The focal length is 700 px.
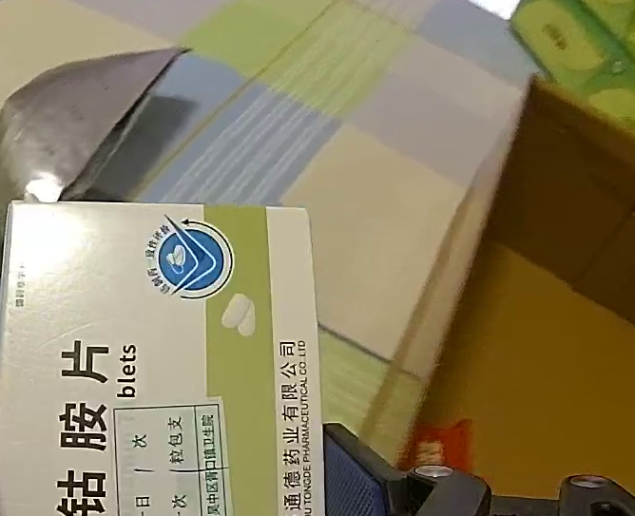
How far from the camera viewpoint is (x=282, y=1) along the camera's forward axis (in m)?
0.614

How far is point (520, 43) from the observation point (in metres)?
0.687

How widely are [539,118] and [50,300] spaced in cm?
35.4

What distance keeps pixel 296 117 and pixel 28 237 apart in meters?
0.397

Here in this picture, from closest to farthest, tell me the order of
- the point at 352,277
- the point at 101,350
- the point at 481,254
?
the point at 101,350 < the point at 352,277 < the point at 481,254

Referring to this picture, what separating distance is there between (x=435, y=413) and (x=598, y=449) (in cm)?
11.8

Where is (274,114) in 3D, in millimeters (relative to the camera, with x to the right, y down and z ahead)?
(-30, -105, 516)

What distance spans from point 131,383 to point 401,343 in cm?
30.5

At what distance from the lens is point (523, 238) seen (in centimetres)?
48.4

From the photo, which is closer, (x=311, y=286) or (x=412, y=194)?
(x=311, y=286)

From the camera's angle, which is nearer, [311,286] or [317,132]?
[311,286]

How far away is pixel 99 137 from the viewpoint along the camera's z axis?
38.6 cm

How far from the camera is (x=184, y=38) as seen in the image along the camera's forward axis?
54.3 cm

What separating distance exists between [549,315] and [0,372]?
1.343 feet

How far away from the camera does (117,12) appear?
0.544 meters

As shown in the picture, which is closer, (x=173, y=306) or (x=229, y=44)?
(x=173, y=306)

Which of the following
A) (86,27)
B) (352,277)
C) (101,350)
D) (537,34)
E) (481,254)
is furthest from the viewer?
(537,34)

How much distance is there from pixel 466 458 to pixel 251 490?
25.7 centimetres

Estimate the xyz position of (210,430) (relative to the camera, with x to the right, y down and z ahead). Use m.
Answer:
(-0.020, 0.033, 0.133)

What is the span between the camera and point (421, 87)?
0.589m

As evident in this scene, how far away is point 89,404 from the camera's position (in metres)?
0.128

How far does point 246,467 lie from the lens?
0.132m

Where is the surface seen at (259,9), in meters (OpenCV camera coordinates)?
(-0.044, -0.217, 0.598)
